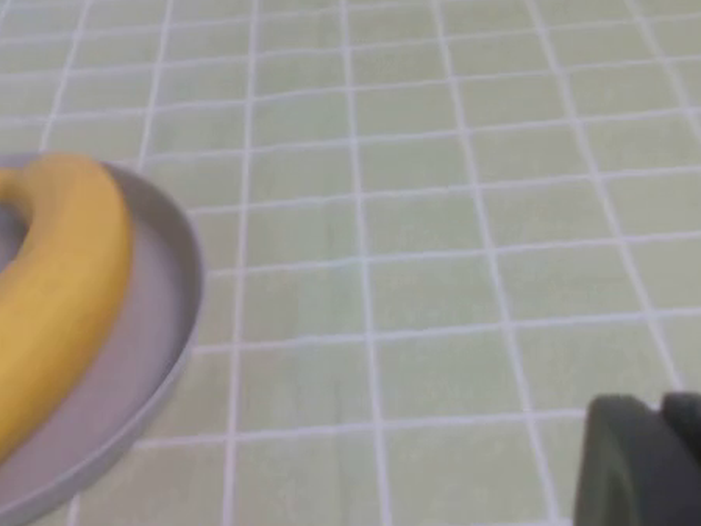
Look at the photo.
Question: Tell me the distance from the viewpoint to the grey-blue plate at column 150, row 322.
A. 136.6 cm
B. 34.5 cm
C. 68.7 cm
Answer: B

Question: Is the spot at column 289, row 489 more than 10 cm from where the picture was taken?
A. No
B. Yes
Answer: B

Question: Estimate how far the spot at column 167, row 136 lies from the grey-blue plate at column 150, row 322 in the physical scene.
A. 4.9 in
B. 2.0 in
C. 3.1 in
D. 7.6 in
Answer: A

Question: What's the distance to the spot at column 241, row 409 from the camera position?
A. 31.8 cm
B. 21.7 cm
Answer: A

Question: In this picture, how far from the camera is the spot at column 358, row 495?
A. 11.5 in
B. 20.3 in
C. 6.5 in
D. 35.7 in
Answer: A

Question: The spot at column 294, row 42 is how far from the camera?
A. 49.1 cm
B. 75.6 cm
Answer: A

